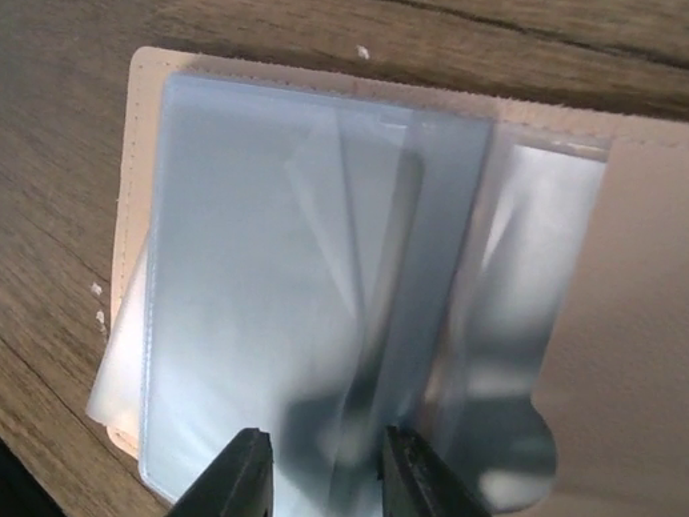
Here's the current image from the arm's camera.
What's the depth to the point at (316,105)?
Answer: Approximately 8.3 cm.
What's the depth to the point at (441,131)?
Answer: Approximately 7.6 cm.
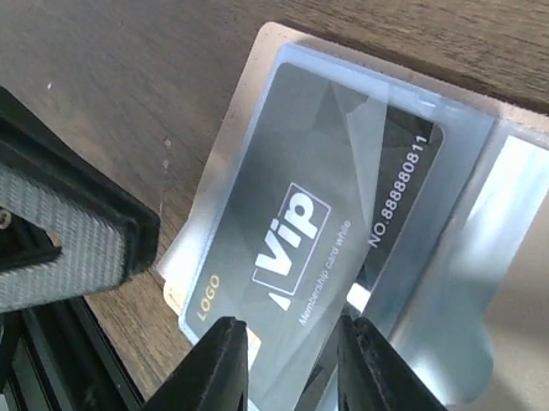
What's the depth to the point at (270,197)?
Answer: Approximately 13.2 cm.
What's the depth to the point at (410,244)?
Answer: Approximately 10.3 cm.
